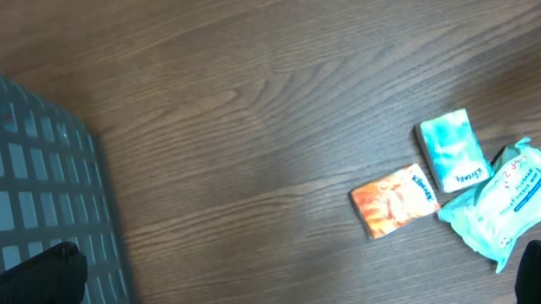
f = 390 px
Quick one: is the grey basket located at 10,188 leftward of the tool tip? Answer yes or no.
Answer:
Yes.
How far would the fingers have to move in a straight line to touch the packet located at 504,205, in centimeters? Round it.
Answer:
Measured from the fingertips, the packet located at 504,205 is 34 centimeters away.
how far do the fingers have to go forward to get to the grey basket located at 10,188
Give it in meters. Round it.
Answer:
Projected onto the approach axis, the distance from the fingertips to the grey basket located at 10,188 comes to 0.14 meters.
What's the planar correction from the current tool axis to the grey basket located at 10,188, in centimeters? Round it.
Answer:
The sideways and vertical offset from the gripper's axis to the grey basket located at 10,188 is 19 centimeters to the left and 8 centimeters down.
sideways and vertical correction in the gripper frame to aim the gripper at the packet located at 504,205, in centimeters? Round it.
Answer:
To center the packet located at 504,205 on the tool axis, the gripper moves 21 centimeters to the right and 16 centimeters down.
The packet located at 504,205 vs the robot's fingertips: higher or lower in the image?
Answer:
In the image, the packet located at 504,205 appears higher than the robot's fingertips.
